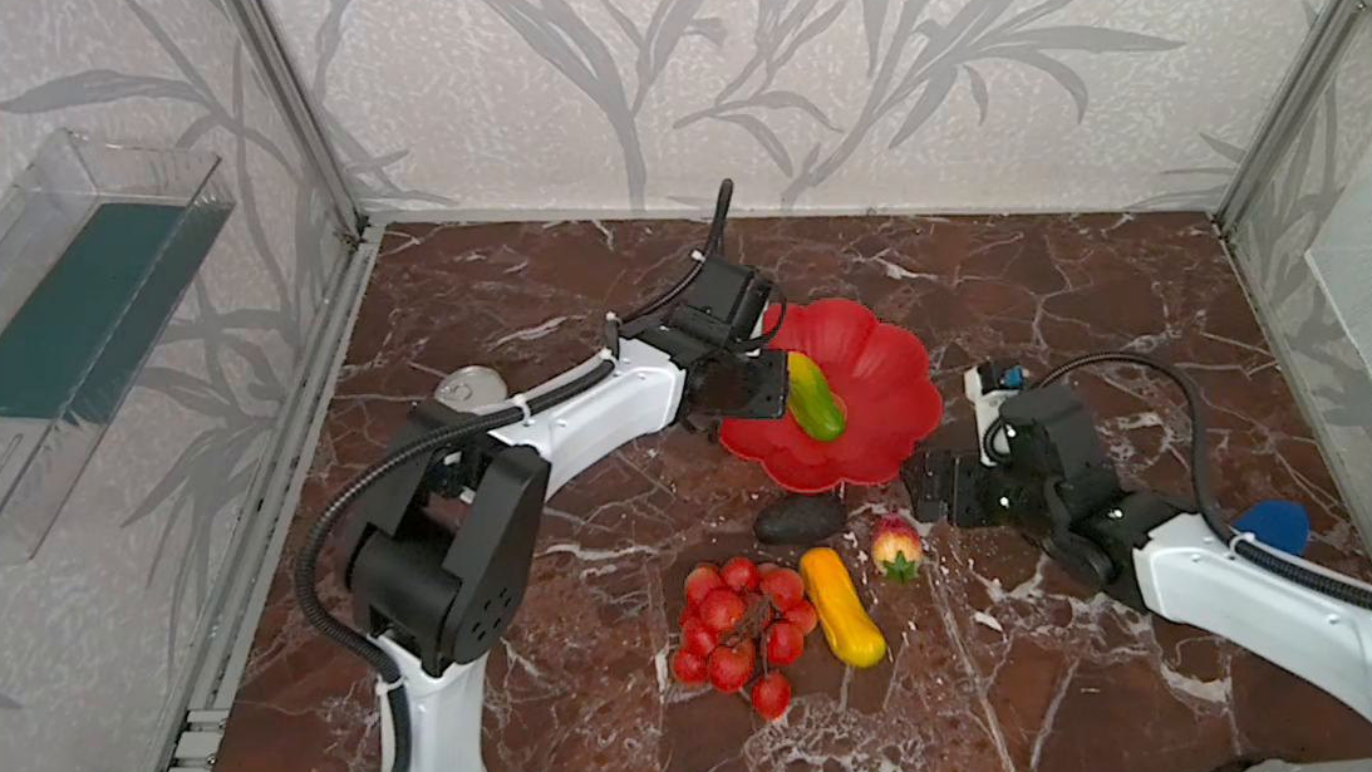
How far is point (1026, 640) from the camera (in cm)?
88.6
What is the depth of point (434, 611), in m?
0.507
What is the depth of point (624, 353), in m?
0.677
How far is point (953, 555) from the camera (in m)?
0.941
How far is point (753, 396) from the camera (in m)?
0.878
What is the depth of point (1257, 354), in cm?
110.5
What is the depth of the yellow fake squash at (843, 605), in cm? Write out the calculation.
Real size ≈ 12.2 cm
Endpoints: (813, 545), (873, 665)
Size in pixels = √((873 − 813)² + (665 − 545)²) = 134 px
Focal length ≈ 920 px
Distance = focal length × real size / size in pixels = 920 × 12.2 / 134 = 83.8 cm
